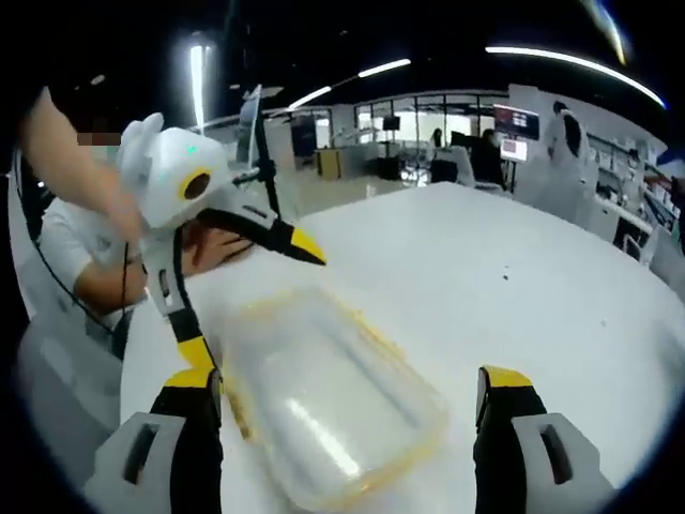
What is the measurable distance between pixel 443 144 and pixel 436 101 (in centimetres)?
114.6

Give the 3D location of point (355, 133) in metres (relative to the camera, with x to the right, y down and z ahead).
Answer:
(0.230, -3.143, 4.781)

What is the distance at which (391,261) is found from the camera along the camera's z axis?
38.2 cm

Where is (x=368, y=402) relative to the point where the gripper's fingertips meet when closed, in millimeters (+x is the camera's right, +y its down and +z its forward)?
(9, 70, 52)

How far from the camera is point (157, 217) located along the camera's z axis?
0.355 feet

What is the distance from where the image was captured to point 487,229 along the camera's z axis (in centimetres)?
47.2

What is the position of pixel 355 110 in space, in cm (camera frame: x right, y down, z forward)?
(23.0, -367.6, 452.2)

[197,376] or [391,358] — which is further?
[391,358]

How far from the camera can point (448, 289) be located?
304mm

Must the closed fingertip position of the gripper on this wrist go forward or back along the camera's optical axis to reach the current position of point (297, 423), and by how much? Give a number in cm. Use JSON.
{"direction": "forward", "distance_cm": 3.5}

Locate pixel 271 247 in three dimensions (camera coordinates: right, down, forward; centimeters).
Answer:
(-7.3, -1.6, 21.2)

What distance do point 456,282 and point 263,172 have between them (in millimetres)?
669

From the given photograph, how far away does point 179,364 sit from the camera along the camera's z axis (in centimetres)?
21.2

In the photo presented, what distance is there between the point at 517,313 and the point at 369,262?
0.251 m

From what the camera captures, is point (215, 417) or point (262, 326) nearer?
point (215, 417)

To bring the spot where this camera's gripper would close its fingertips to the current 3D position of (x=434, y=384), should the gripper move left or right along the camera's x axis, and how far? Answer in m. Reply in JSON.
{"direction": "right", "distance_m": 0.073}

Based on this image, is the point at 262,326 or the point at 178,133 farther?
the point at 262,326

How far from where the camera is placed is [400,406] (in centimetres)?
17.1

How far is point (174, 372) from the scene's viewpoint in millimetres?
201

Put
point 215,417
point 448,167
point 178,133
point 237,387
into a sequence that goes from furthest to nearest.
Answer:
point 448,167, point 237,387, point 178,133, point 215,417

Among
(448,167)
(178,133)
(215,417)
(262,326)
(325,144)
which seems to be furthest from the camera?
(325,144)

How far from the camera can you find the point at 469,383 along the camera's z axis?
0.580 feet

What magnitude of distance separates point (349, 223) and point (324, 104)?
5503 mm

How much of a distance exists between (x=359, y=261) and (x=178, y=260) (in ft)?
0.965

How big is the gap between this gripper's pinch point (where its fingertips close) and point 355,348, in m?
0.114

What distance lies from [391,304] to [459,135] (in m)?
4.121

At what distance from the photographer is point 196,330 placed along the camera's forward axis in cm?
12.9
